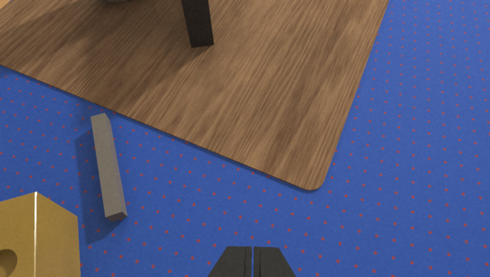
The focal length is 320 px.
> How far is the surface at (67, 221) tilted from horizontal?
90°.
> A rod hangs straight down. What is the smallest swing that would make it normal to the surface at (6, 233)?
0°.
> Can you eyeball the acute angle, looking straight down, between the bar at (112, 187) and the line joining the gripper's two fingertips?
68°.
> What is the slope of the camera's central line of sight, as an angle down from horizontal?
60°.
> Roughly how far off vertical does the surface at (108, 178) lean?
90°.
